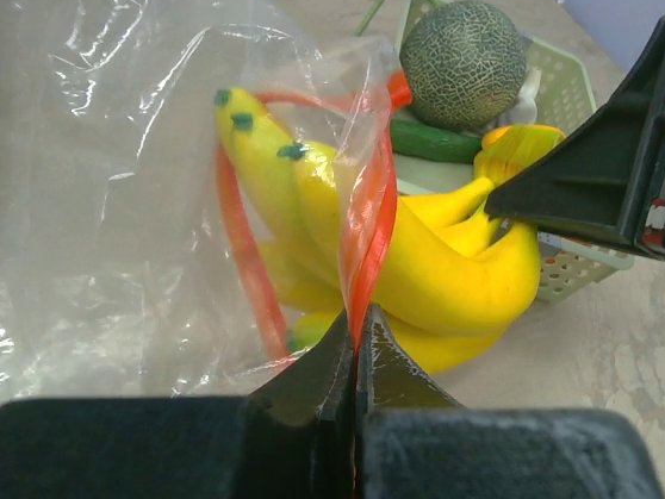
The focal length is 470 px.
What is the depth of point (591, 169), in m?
0.217
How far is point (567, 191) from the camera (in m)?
0.224
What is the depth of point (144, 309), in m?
0.282
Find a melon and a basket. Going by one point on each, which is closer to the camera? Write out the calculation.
Melon: pixel (461, 56), depth ≈ 37.8 cm
Basket: pixel (573, 264), depth ≈ 33.8 cm
Depths: 33.8 < 37.8
Answer: basket
